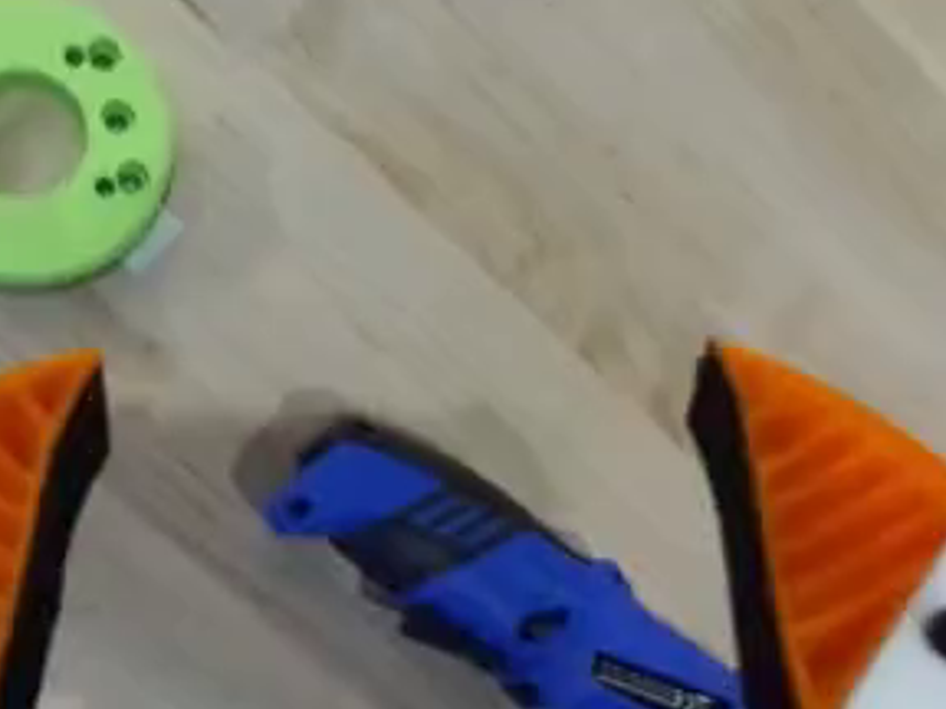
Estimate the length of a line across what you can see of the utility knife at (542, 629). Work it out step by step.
True size ≈ 5.0 cm
Opposite edges: (502, 690), (590, 559)
Size in pixels = √((590 − 502)² + (690 − 559)²) = 158 px
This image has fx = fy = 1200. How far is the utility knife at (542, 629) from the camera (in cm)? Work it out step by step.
Distance = focal length × true size ÷ size in pixels = 1200 × 5.0 ÷ 158 = 38.0 cm
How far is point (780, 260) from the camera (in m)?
0.449
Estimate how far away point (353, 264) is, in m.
0.403
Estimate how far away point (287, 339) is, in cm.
39.5
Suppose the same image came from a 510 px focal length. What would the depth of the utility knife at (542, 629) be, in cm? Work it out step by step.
Distance = focal length × true size ÷ size in pixels = 510 × 5.0 ÷ 158 = 16.1 cm
